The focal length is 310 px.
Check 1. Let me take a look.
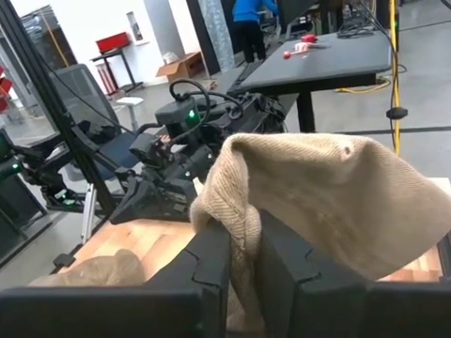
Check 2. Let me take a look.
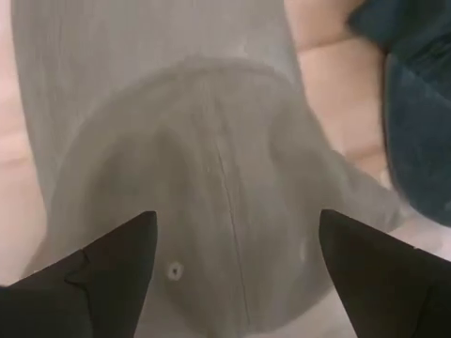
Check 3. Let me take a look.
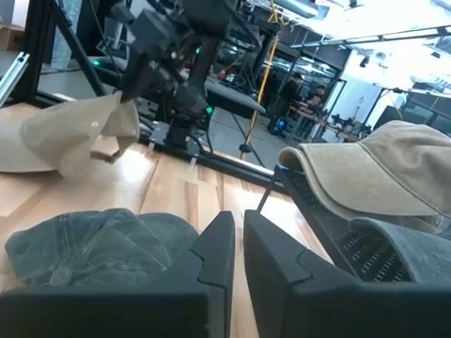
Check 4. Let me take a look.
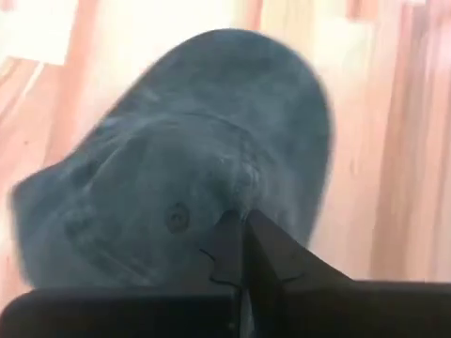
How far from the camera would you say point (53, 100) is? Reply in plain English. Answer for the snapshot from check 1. Point (53, 100) appears at a camera distance of 0.65 meters.
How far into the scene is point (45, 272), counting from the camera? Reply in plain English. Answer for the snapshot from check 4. The range from the camera to point (45, 272) is 0.12 meters.
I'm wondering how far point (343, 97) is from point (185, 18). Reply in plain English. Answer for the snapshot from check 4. The distance of point (185, 18) from point (343, 97) is about 0.14 meters.
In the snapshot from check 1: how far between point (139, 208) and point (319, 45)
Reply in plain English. As the crow flies, point (139, 208) to point (319, 45) is 1.09 meters.
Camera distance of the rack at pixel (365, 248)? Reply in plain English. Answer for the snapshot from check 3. Along the camera's viewing axis, the rack at pixel (365, 248) is 0.29 meters out.
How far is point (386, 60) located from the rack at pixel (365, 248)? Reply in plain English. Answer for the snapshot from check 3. Point (386, 60) and the rack at pixel (365, 248) sit about 5.72 meters from each other.
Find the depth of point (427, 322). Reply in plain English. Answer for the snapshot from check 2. The distance from the camera to point (427, 322) comes out to 0.06 meters.
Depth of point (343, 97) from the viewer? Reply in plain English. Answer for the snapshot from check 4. Along the camera's viewing axis, point (343, 97) is 0.24 meters out.
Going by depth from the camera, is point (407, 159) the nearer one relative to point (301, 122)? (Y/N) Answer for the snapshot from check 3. Y.
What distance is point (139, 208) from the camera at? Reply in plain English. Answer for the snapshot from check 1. The distance from the camera to point (139, 208) is 0.45 meters.
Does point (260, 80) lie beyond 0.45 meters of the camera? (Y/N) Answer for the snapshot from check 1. Y.
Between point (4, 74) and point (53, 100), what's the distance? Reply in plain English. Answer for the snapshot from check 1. The distance from point (4, 74) to point (53, 100) is 6.04 meters.
